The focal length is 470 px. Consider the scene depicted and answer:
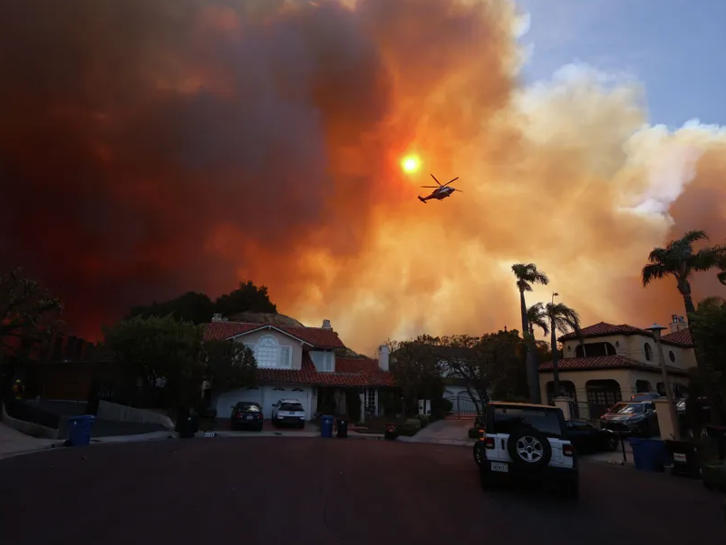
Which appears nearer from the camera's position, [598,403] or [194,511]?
[194,511]

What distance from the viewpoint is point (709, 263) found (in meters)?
29.7

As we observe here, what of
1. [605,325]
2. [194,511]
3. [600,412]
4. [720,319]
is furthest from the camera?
[605,325]

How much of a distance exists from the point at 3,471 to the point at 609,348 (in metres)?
43.4

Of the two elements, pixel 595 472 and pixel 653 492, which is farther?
pixel 595 472

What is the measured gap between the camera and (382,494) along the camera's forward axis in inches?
373

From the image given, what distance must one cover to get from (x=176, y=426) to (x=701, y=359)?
25.1 meters

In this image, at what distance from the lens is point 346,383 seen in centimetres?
3601

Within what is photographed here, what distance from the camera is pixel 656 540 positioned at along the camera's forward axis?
7.03 metres

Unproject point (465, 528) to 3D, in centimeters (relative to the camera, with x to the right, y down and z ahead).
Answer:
(150, 381, 705)

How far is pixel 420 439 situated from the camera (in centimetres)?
2758

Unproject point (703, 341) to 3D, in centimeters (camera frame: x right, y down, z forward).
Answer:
(1239, 254, 1810)

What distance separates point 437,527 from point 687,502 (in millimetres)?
6685

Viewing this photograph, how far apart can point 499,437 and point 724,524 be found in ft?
12.2

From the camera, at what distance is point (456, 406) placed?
5079cm

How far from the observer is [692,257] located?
95.8ft

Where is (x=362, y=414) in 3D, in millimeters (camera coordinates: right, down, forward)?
(-172, 11102, 36323)

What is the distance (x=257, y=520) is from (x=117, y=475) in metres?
5.66

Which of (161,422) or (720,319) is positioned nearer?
(720,319)

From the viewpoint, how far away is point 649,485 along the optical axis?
12.7 meters

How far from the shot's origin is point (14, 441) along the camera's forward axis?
16812 millimetres

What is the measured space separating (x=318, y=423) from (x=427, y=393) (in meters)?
8.34

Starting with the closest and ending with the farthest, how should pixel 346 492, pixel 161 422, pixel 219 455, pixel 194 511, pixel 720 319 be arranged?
pixel 194 511, pixel 346 492, pixel 219 455, pixel 720 319, pixel 161 422
